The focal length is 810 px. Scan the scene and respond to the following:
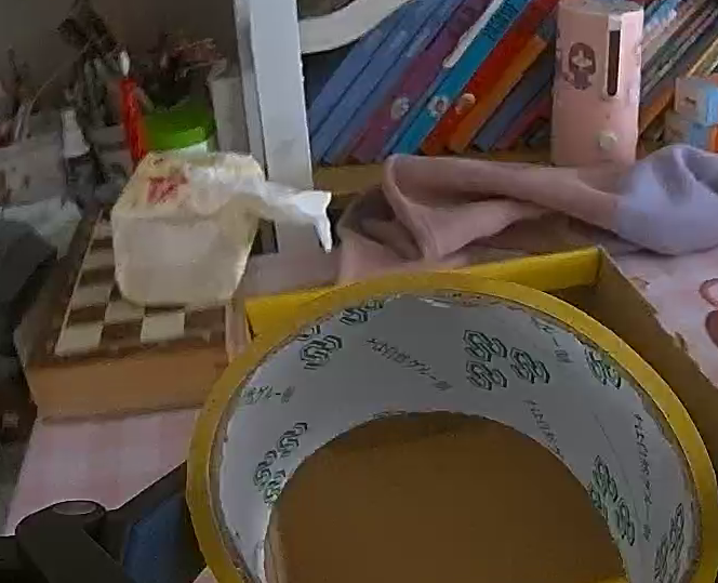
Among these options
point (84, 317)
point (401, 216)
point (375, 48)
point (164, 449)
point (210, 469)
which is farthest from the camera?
point (375, 48)

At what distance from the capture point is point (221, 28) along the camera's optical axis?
885 millimetres

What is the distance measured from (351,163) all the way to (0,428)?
1.895ft

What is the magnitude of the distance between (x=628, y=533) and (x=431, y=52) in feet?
2.226

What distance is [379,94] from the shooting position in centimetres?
76.8

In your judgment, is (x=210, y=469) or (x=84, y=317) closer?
(x=210, y=469)

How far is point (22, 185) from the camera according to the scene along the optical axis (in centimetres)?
81.3

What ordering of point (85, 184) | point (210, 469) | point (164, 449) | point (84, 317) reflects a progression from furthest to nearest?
1. point (85, 184)
2. point (84, 317)
3. point (164, 449)
4. point (210, 469)

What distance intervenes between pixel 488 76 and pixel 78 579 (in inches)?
29.31

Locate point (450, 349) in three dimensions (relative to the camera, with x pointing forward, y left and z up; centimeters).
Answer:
(15.0, -1.7, -1.1)

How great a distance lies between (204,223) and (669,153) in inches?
16.39

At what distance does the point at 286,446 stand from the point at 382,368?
0.93 inches

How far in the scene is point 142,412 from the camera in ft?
1.781

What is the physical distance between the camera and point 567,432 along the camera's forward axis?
0.478 ft

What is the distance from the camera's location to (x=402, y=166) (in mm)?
682

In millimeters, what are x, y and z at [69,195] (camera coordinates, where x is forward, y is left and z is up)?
(823, 312, 100)

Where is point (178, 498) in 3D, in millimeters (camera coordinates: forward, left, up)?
(117, 28, -31)

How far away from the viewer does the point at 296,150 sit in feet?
2.286

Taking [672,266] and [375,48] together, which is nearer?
[672,266]

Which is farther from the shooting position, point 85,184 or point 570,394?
point 85,184

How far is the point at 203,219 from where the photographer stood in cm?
53.2

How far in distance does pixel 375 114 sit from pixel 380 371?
0.650 metres

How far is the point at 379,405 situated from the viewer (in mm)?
160
